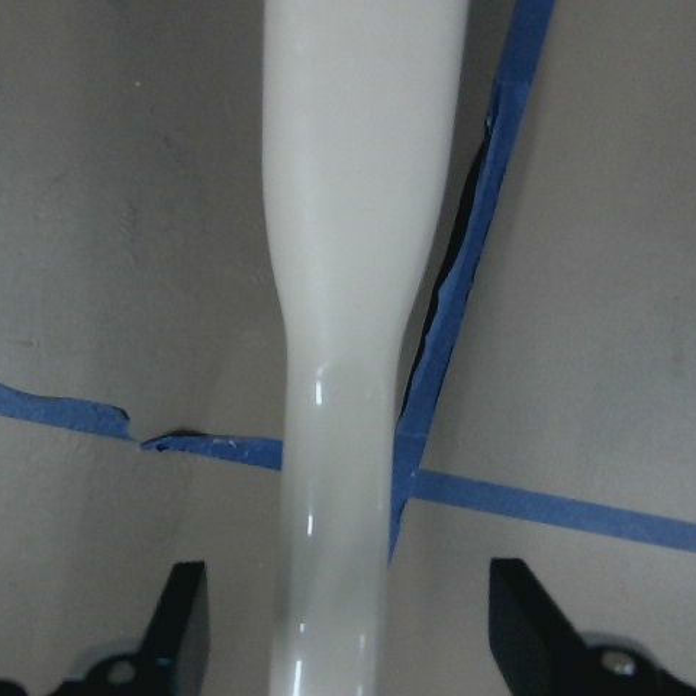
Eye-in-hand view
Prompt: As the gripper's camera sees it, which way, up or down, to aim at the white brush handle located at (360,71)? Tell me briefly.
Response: Up, in its own frame.

